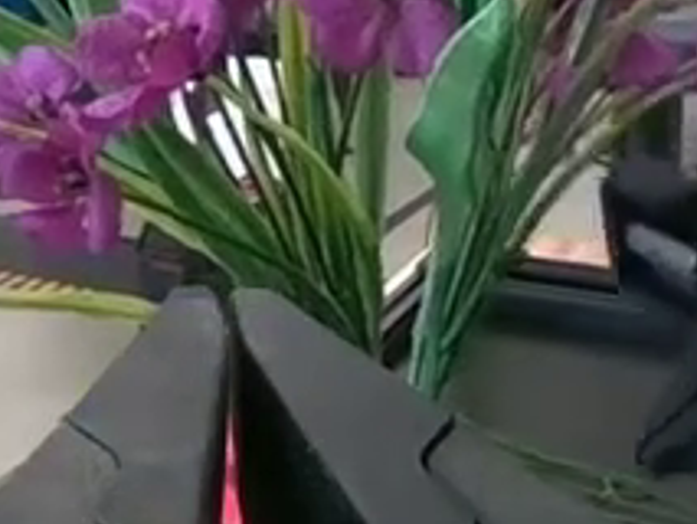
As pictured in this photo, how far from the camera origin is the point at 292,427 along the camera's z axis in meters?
0.08

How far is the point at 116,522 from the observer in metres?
0.06

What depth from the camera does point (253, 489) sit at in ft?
0.30

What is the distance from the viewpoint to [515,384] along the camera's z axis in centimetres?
61.7

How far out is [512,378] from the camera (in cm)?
62.6

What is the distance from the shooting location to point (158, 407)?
0.08 metres

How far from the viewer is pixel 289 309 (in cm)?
10.0

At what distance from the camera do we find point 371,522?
0.215 feet

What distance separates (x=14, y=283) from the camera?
3.05m
